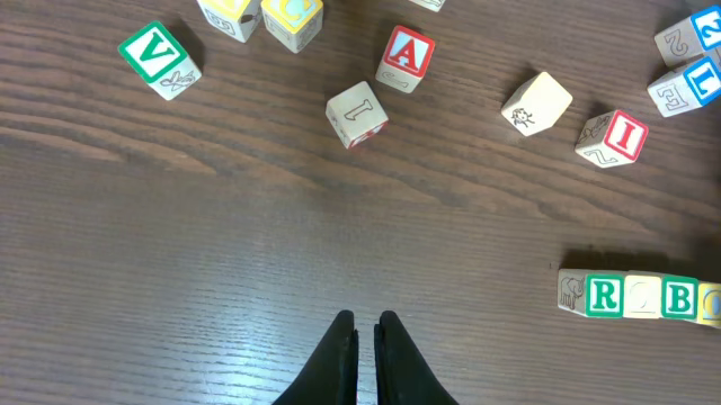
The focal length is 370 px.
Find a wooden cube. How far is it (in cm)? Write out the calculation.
Location: (614, 134)
Edges: (599, 166), (625, 113)
Apparent span = √((625 − 599)² + (166 − 113)²) = 59 px
True span ≈ 4.2 cm
Distance = focal length × true span ÷ apparent span = 370 × 4.2 ÷ 59 = 26.3 cm
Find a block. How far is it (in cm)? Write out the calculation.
Location: (151, 50)
Edges: (141, 78), (179, 44)
Apparent span = √((179 − 141)² + (78 − 44)²) = 51 px
True span ≈ 3.1 cm
Distance = focal length × true span ÷ apparent span = 370 × 3.1 ÷ 51 = 22.5 cm
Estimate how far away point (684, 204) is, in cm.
30.1
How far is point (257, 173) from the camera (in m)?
0.25
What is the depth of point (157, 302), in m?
0.24
